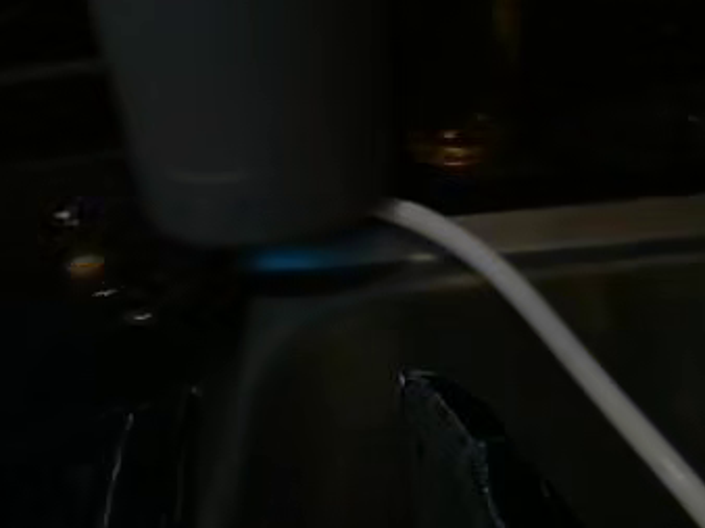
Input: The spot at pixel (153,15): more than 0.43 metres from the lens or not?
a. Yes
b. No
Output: b
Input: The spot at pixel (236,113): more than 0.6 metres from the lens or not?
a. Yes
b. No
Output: b
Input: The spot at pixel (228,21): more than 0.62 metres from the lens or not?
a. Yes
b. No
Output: b
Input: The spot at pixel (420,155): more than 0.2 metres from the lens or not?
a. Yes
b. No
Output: a
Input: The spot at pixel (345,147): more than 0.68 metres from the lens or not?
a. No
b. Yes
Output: a
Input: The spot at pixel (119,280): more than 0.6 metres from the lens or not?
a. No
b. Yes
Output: a
